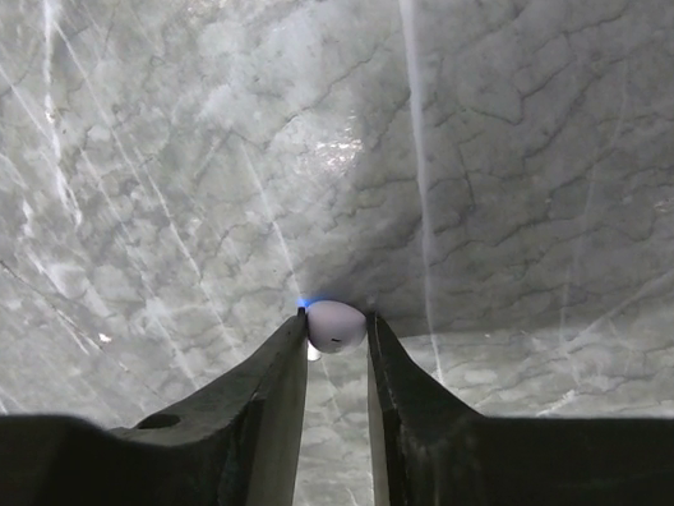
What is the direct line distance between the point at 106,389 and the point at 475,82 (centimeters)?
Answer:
roughly 22.8 cm
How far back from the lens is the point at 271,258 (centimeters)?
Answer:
The camera is 14.4 cm from the point at 271,258.
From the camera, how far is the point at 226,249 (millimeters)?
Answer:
148 mm.
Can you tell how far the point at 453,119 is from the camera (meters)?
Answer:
About 0.100 m.
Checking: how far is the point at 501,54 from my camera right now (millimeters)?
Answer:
The point at 501,54 sits about 89 mm away.
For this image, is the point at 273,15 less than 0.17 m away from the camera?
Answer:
yes
